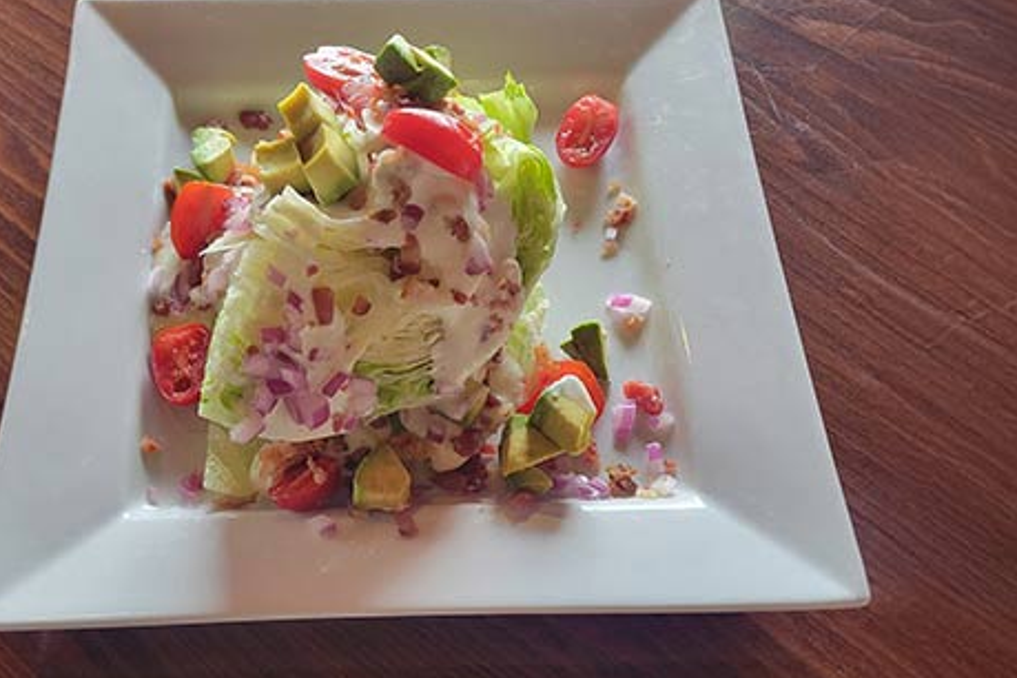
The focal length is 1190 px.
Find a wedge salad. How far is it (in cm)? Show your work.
Position in the image: (373, 293)
Endpoints: (306, 58), (430, 488)
Apparent span = √((430 - 306)² + (488 - 58)²) = 448 px
Actual span ≈ 14.5 cm
Distance from the camera = focal length × actual span / apparent span = 1190 × 14.5 / 448 = 38.5 cm
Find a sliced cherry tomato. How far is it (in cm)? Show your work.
Position in the image: (435, 138)
Endpoints: (384, 118), (481, 160)
Apparent span = √((481 - 384)² + (160 - 118)²) = 106 px
Actual span ≈ 3.2 cm
Distance from the camera = focal length × actual span / apparent span = 1190 × 3.2 / 106 = 35.9 cm
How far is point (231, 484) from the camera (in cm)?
39.1
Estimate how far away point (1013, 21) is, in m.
0.521
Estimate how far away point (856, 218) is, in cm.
46.1
